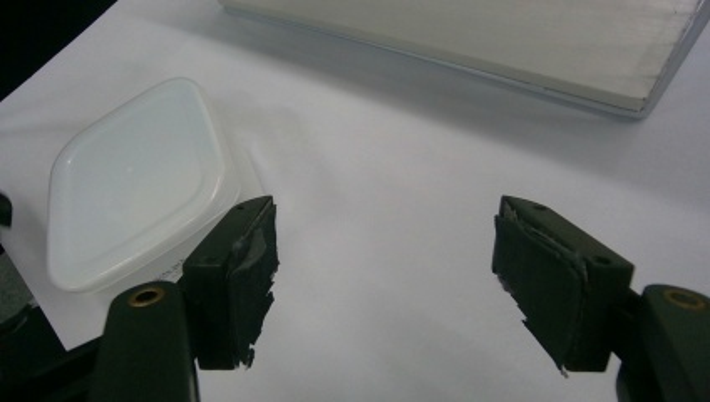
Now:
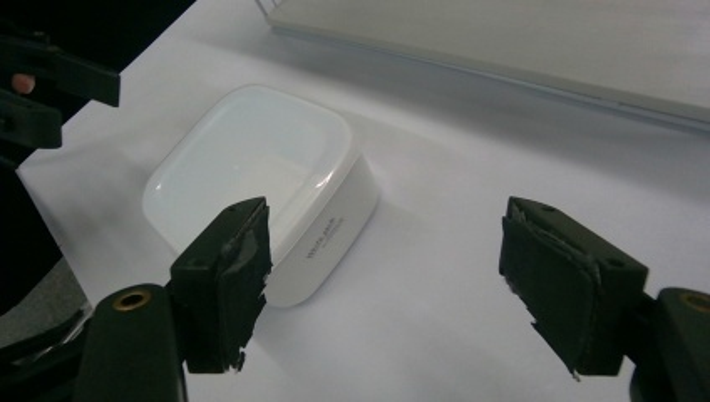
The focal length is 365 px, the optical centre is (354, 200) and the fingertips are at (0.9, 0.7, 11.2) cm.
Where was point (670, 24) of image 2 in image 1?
[590, 16]
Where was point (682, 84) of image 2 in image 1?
[597, 71]
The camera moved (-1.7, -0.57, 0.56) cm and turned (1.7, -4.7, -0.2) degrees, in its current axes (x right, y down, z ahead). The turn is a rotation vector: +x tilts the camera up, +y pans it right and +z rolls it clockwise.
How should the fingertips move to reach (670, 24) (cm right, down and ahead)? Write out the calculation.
In image 1: (590, 16)
Lens distortion: small
With the camera's turn undone = (590, 16) rotated by (-1.7, 4.7, 0.2) degrees = (632, 20)
Parallax in x = 632 - 670 = -38 px
Pixels from centre = 632 - 354 = 278 px
Depth = (focal length * move right - pixels from centre * move ahead) / parallax = (365 * (-1.7) - 278 * 0.56) / (-38) = (-620.5 - 155.68) / (-38) = -776.18 / (-38) = 20.4 cm
Right of the camera ~ 17.8 cm
Down from the camera ~ -9.9 cm
Offset = (right, down, depth) - fingertips = (17.8, -9.9, 20.4) - (0.9, 0.7, 11.2) = (16.9, -10.6, 9.2) cm
Between the fingers? no
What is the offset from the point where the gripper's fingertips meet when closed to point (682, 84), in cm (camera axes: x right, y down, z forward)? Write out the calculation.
In image 1: (597, 71)
Lens distortion: small
With the camera's turn undone = (597, 71) rotated by (-1.7, 4.7, 0.2) degrees = (640, 77)
Parallax in x = 640 - 682 = -42 px
Pixels from centre = 640 - 354 = 286 px
Depth = (focal length * move right - pixels from centre * move ahead) / parallax = (365 * (-1.7) - 286 * 0.56) / (-42) = (-620.5 - 160.16) / (-42) = -780.66 / (-42) = 18.6 cm
Right of the camera ~ 16.9 cm
Down from the camera ~ -6.0 cm
Offset = (right, down, depth) - fingertips = (16.9, -6.0, 18.6) - (0.9, 0.7, 11.2) = (16.0, -6.7, 7.4) cm
Between the fingers? no
